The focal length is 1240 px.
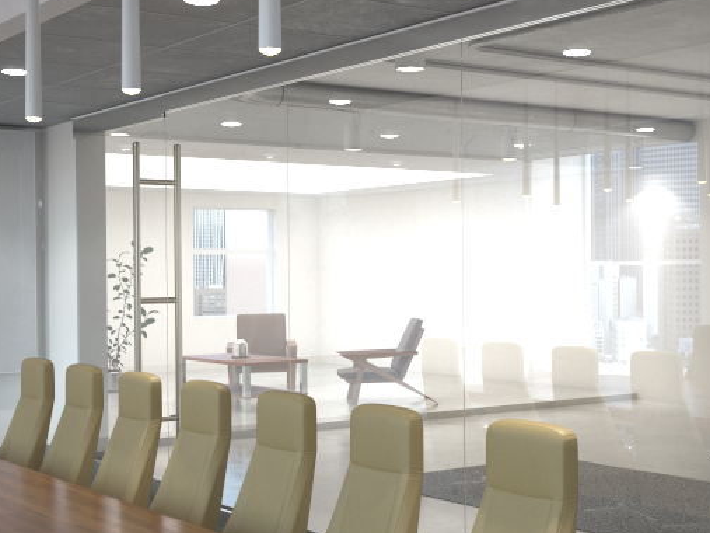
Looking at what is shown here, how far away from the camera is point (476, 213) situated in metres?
7.34

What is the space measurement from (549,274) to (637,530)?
1.46m

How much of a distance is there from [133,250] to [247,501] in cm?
531

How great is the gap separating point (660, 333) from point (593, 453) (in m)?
0.81

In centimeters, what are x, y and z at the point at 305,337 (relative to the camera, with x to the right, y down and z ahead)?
(-35, 51, 891)

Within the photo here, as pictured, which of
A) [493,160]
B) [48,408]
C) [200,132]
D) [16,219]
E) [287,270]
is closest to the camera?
[493,160]

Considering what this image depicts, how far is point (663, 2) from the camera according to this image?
6.14 meters

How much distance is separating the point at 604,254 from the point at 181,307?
4920 mm

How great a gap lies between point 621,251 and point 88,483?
3.47 metres

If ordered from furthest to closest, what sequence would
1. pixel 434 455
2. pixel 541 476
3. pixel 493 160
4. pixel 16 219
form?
pixel 16 219
pixel 434 455
pixel 493 160
pixel 541 476

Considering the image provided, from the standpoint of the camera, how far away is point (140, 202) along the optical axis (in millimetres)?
11169

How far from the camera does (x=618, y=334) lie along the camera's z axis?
6.40 meters

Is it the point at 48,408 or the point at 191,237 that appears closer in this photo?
the point at 48,408

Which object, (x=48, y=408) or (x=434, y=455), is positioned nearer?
(x=434, y=455)

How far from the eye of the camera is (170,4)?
7.21m

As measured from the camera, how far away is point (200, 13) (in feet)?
24.4

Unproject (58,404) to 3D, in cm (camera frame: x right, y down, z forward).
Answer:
(-304, 142, 1291)

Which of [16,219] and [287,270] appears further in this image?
[16,219]

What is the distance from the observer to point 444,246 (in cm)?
759

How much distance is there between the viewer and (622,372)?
6.38m

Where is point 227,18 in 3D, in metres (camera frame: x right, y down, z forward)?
(-0.77, -1.50, 7.60)

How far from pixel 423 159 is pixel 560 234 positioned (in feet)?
4.35

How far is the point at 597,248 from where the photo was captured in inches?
257
